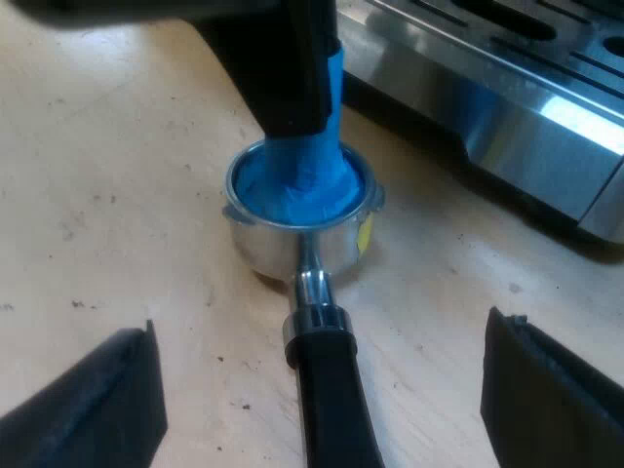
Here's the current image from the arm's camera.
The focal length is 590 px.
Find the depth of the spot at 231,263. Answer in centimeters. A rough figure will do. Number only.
25
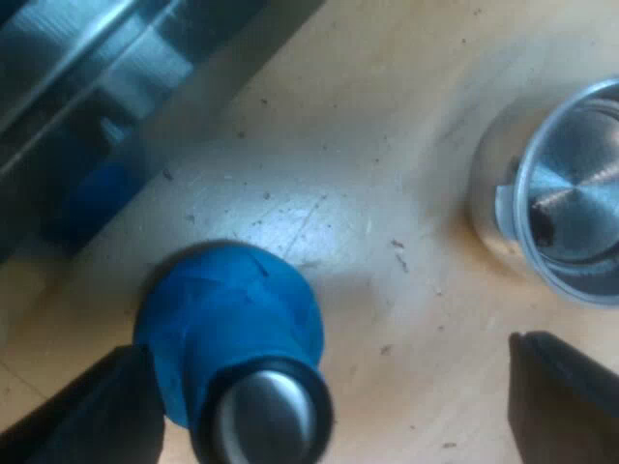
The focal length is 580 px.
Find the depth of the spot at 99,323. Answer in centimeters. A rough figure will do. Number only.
16
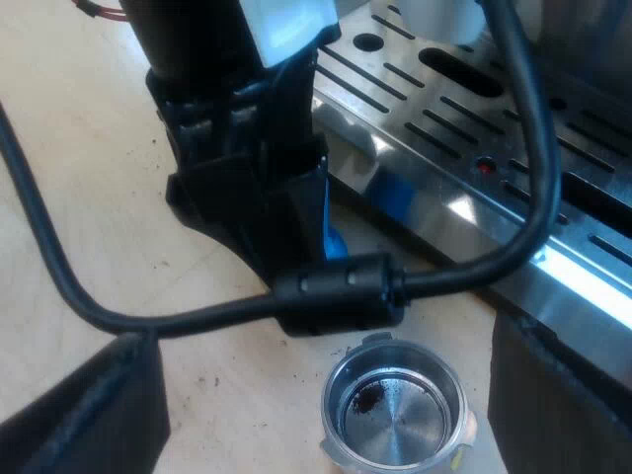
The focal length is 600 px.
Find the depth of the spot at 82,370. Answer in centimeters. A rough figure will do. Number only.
9
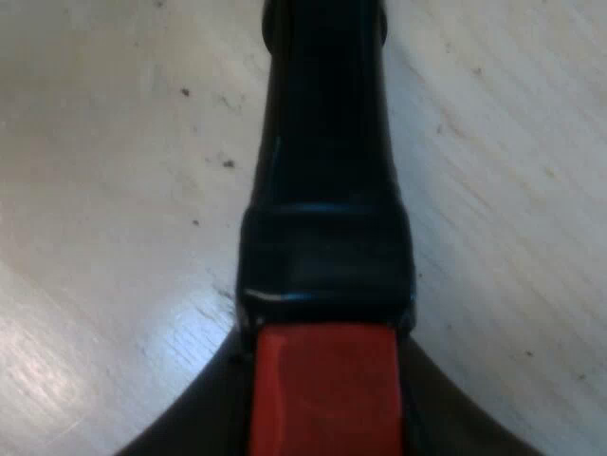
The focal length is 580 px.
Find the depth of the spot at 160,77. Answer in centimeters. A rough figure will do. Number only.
15
